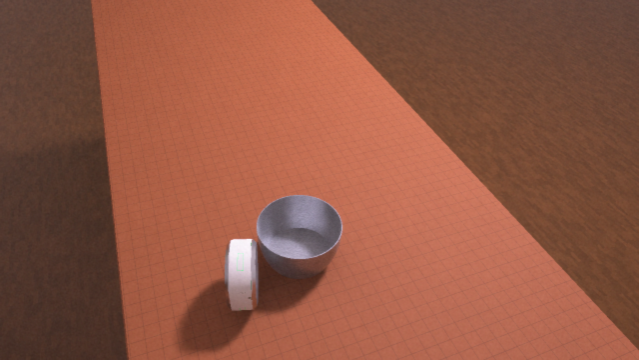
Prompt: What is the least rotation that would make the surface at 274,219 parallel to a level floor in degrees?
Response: 78 degrees

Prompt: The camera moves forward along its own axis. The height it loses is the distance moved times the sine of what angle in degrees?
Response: 42 degrees

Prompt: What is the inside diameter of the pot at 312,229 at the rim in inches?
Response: 4.4 in

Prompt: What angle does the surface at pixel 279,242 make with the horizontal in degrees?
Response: 0 degrees

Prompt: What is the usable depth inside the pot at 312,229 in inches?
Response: 2.2 in

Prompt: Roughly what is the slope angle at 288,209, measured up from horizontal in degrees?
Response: 82 degrees

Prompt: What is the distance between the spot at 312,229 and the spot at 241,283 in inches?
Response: 6.9 in

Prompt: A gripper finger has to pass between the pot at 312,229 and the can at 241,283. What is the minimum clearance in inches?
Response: 0.2 in

